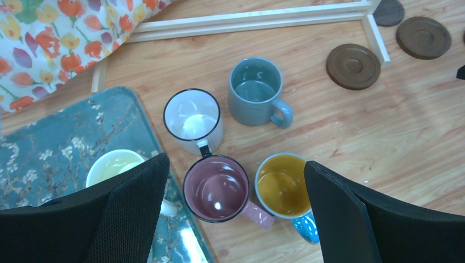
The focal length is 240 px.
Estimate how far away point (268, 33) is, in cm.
53.5
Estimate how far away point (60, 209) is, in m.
0.064
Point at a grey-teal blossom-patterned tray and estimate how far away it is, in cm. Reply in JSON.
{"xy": [50, 150], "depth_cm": 44.1}
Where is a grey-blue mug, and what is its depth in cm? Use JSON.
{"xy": [255, 103], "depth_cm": 38.1}
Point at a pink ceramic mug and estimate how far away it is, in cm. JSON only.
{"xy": [217, 184], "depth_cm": 41.0}
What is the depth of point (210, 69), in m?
0.505
